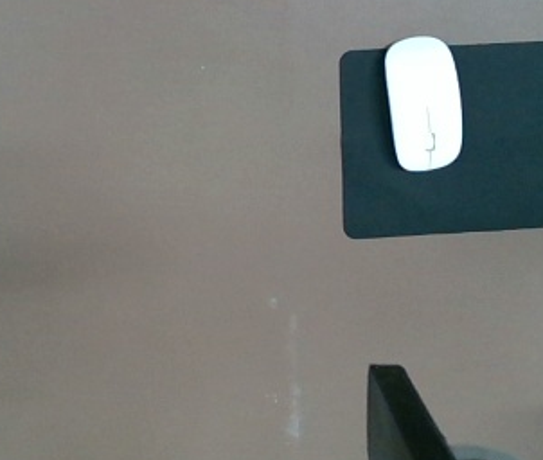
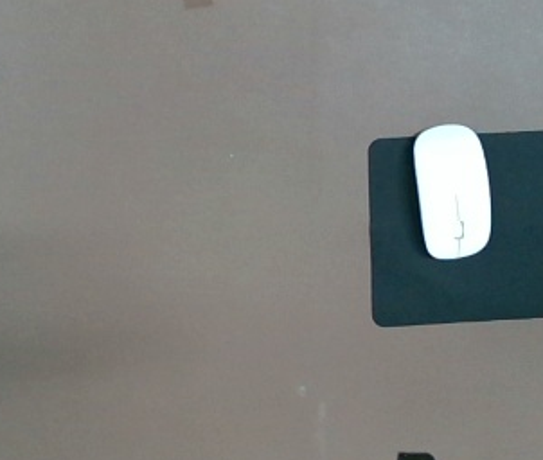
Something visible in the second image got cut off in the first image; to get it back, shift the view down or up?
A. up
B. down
A
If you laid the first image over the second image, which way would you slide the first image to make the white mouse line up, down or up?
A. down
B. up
A
